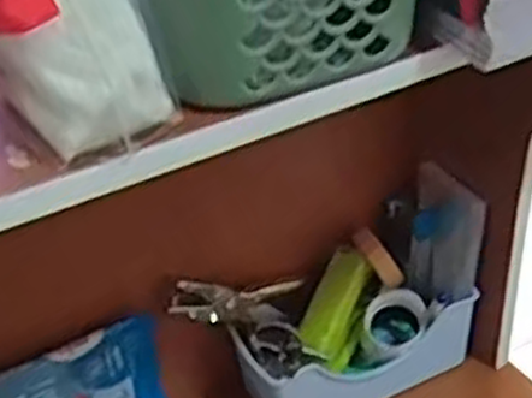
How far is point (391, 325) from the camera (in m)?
0.625
